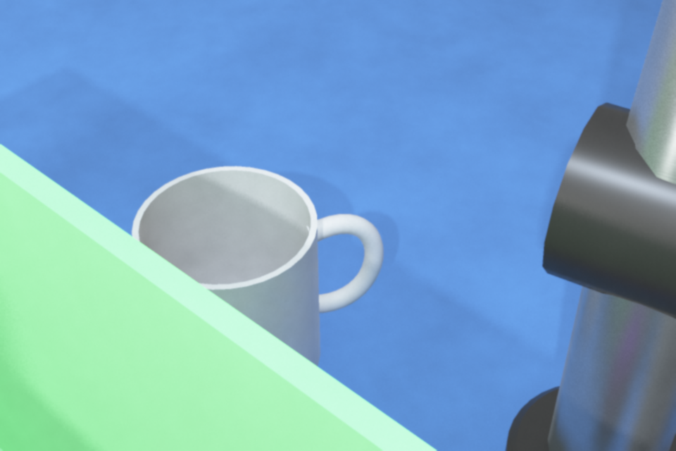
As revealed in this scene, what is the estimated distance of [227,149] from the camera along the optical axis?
0.665 meters

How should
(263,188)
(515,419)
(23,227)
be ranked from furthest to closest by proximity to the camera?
1. (263,188)
2. (515,419)
3. (23,227)

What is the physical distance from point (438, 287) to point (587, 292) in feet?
0.655

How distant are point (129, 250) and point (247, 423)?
0.056 m

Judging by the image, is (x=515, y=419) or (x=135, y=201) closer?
(x=515, y=419)

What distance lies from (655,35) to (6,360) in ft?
0.889

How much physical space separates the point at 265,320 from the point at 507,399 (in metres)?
0.136

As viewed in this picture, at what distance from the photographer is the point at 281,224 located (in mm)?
516

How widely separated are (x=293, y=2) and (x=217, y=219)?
0.341 metres

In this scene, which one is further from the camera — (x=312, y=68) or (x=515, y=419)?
(x=312, y=68)

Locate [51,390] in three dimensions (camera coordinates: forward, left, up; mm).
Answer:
(373, 107, -62)

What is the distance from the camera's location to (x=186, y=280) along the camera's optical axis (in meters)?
0.260

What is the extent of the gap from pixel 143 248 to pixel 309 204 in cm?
21.6

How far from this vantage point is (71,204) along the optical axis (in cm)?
28.4

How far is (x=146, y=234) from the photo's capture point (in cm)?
48.5

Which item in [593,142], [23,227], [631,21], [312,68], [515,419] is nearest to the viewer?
[23,227]

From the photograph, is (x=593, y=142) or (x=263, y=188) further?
(x=263, y=188)

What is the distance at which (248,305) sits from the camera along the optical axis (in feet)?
1.471

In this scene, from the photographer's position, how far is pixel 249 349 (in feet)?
0.796

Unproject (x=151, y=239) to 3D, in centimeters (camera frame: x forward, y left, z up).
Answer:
(49.4, 9.2, -0.7)

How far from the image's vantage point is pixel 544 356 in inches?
20.80

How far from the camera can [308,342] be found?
0.496m

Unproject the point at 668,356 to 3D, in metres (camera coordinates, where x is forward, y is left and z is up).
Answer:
(0.361, -0.120, -0.048)
